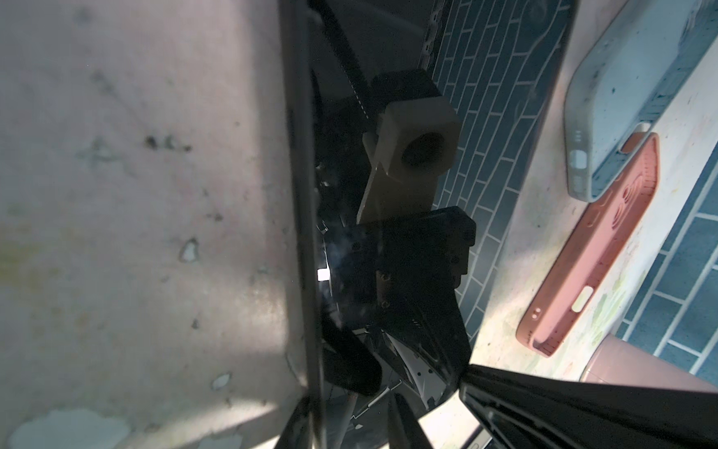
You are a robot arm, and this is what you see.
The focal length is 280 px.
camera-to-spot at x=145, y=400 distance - 0.059 metres.
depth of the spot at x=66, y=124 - 0.042 metres.
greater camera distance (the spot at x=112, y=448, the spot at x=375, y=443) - The spot at x=375, y=443.
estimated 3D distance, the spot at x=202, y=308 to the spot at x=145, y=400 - 0.024 metres.
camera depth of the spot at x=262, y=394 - 0.077 metres.
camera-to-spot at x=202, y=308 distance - 0.061 metres.
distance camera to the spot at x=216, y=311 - 0.063 metres.
